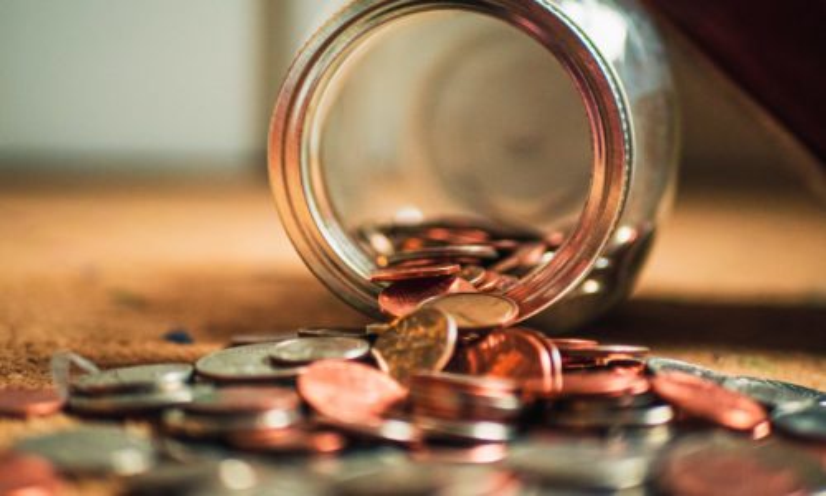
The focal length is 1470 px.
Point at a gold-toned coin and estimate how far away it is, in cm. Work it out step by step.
Location: (476, 310)
Endpoints: (422, 305), (517, 314)
Size in the image = sqrt((517 - 422)**2 + (314 - 305)**2) = 95 px
True size ~ 1.8 cm
Depth = focal length * true size / size in the image = 1470 * 1.8 / 95 = 27.9 cm
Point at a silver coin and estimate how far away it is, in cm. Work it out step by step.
Location: (93, 450)
Endpoints: (15, 445), (156, 455)
Size in the image = sqrt((156 - 15)**2 + (455 - 445)**2) = 141 px
True size ~ 2.2 cm
Depth = focal length * true size / size in the image = 1470 * 2.2 / 141 = 22.9 cm
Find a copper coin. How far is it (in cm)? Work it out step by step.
Location: (243, 400)
Endpoints: (182, 407), (298, 397)
Size in the image = sqrt((298 - 182)**2 + (407 - 397)**2) = 116 px
True size ~ 1.9 cm
Depth = focal length * true size / size in the image = 1470 * 1.9 / 116 = 24.1 cm
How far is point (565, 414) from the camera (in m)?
0.245
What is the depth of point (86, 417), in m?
0.254
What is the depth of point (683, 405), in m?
0.247
